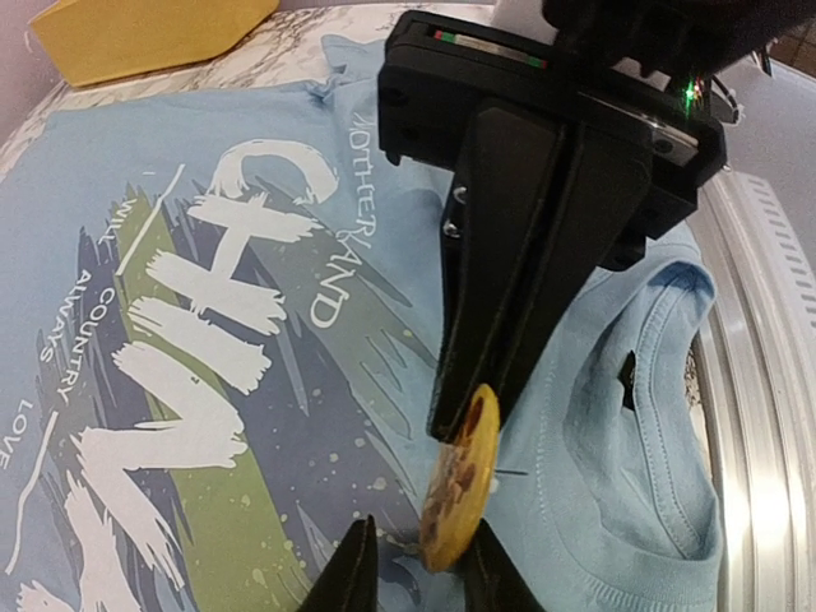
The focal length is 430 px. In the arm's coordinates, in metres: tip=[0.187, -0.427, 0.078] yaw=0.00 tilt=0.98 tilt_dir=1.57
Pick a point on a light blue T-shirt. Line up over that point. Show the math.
Light blue T-shirt: pixel (222, 298)
Spot straight below the gripper: (419, 538)
Gap right in the picture ≈ -0.100 m
Gap up in the picture ≈ 0.112 m
Picture right, in the arm's axes = (cos(yaw), sin(yaw)) = (cos(0.00), sin(0.00)) = (1.000, 0.000)
Picture up, in the arm's axes = (-sin(yaw), cos(yaw)) = (0.000, 1.000)
Move = gap right × picture right + gap up × picture up = -0.100 × (1.000, 0.000) + 0.112 × (0.000, 1.000) = (-0.100, 0.112) m
Goal = tip + move = (0.187, -0.427) + (-0.100, 0.112) = (0.087, -0.315) m
Length of the move = √((-0.100)² + 0.112²) = 0.150 m
Lined up already (within 0.02 m)? 0.150 ≥ 0.02, so no
